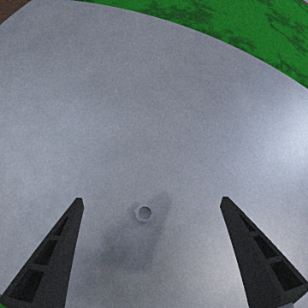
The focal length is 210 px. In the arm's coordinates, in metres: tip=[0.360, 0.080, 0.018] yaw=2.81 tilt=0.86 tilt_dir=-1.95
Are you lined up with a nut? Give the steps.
Nut: at (149, 208)
Spot straight below the gripper: (147, 210)
Offset right in the image ≈ 0.001 m
Offset up in the image ≈ 0.001 m
Image right, in the arm's axes = (cos(yaw), sin(yaw)) = (cos(2.81), sin(2.81)) = (-0.946, 0.326)
Image up, in the arm's axes = (-sin(yaw), cos(yaw)) = (-0.326, -0.946)
Move = offset right * image right + offset up * image up = 0.001 * (-0.946, 0.326) + 0.001 * (-0.326, -0.946) = (-0.001, -0.001) m
New position = tip + move = (0.360, 0.080) + (-0.001, -0.001) = (0.359, 0.079) m
Distance to move = sqrt((-0.001)^2 + (-0.001)^2) = 0.001 m
Lined up (within 0.02 m)? 0.001 < 0.02, so yes
